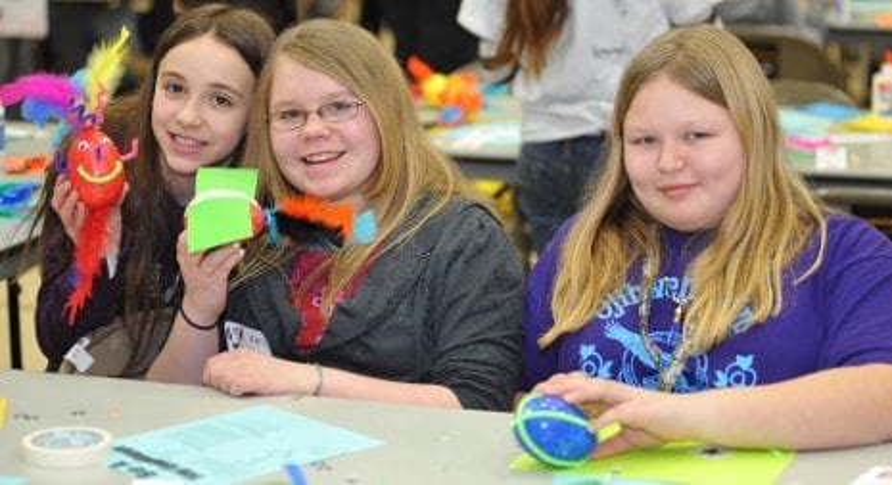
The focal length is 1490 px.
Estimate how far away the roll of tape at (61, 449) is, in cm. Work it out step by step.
Edges: (22, 446), (110, 446)
Actual size ~ 11.3 cm
Apparent size = 110 - 22 = 88 px
Depth = focal length * actual size / apparent size = 1490 * 11.3 / 88 = 191.3 cm
